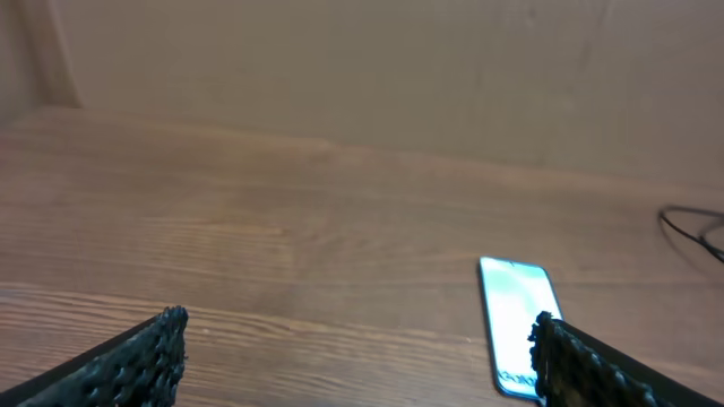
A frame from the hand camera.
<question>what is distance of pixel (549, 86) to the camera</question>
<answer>571 mm.</answer>
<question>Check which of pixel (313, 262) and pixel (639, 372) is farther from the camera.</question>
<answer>Pixel (313, 262).</answer>
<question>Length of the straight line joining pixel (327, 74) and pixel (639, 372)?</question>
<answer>570 mm.</answer>
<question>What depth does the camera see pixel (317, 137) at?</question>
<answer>633 mm.</answer>
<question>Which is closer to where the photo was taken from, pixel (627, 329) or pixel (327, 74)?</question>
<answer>Pixel (627, 329).</answer>
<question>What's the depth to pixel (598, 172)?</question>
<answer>645 mm.</answer>
